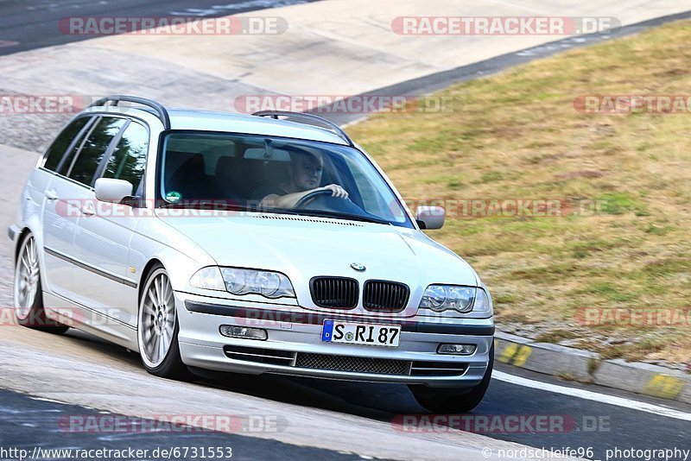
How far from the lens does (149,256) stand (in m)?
14.4

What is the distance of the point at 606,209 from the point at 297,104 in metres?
12.5

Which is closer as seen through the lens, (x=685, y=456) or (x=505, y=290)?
(x=685, y=456)

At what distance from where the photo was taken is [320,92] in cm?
4075

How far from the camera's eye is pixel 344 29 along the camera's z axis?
159 feet

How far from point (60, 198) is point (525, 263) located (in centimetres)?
722

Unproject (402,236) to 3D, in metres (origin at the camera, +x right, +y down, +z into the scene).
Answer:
(0.36, 0.04, 15.41)

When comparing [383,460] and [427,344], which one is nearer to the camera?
[383,460]

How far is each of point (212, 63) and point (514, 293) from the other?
22.2 meters

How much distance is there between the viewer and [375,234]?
49.5 feet

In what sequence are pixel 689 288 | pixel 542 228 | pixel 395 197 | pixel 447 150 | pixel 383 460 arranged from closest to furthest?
pixel 383 460, pixel 395 197, pixel 689 288, pixel 542 228, pixel 447 150

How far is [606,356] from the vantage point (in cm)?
1767

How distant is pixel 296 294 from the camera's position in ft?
43.9

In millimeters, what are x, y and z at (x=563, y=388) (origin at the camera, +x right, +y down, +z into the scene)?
(1494, 1086, 16875)

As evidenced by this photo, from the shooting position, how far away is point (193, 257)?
537 inches

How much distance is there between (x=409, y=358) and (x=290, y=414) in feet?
4.77

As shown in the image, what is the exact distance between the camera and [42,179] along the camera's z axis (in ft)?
60.3

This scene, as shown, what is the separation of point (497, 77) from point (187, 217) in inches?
1092

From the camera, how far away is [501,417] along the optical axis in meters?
14.7

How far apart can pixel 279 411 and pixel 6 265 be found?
1138 centimetres

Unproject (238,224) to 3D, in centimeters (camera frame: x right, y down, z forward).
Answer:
(-63, -3, 1447)

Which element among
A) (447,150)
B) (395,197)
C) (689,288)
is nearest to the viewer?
(395,197)

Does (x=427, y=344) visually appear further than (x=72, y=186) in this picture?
No
